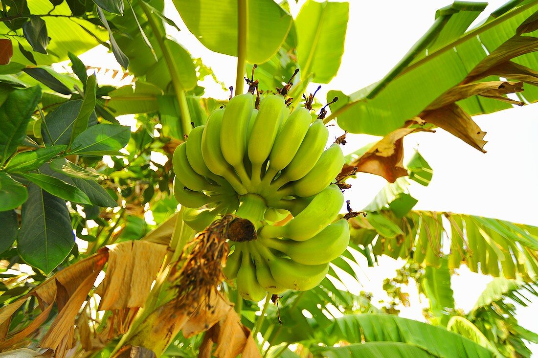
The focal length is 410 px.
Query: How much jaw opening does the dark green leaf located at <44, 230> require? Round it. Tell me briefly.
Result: Just about 9 centimeters.
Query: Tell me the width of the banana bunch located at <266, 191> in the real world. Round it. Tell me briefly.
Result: That'd be about 31 centimeters.
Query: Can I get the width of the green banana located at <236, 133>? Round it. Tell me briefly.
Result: Around 4 centimeters, I'd say.
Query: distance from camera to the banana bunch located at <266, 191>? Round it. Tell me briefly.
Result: The camera is 76 centimeters from the banana bunch located at <266, 191>.
